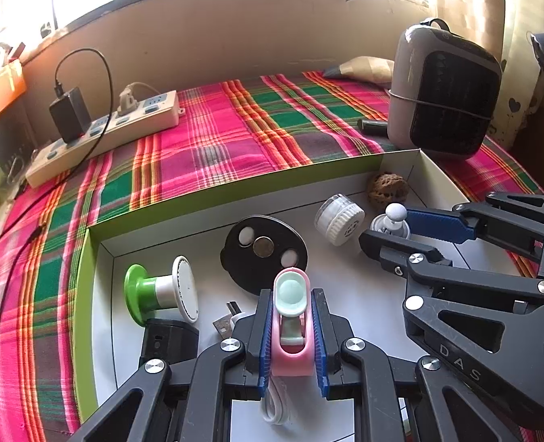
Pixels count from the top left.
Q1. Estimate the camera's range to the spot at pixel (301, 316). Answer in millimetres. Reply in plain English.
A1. Seen from the camera, the spot at pixel (301, 316) lies at a depth of 101 mm.

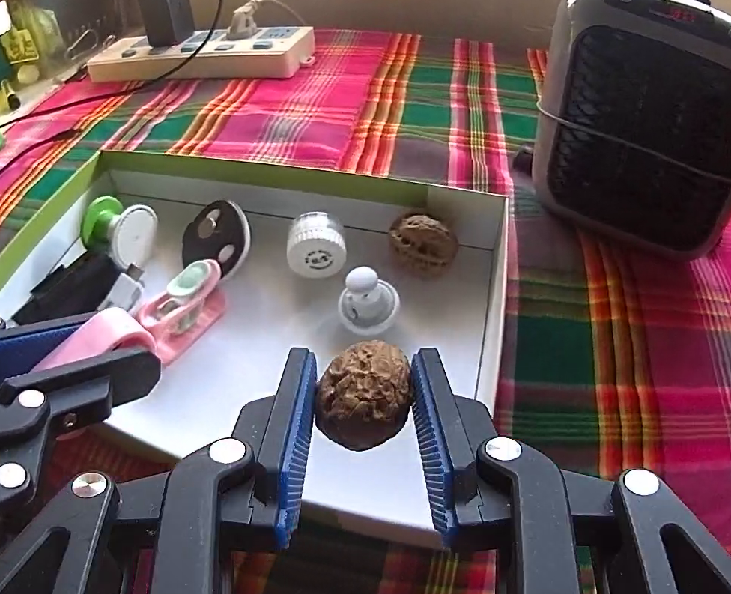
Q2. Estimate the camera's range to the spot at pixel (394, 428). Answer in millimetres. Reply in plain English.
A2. Seen from the camera, the spot at pixel (394, 428) lies at a depth of 111 mm.

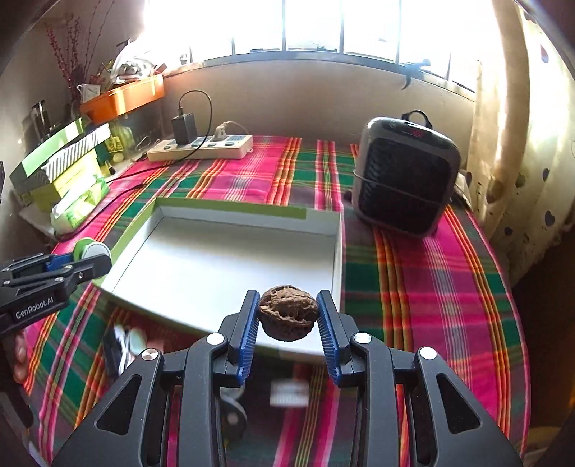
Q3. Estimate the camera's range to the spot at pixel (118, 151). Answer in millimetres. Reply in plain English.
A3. Seen from the camera, the spot at pixel (118, 151) lies at a depth of 466 mm.

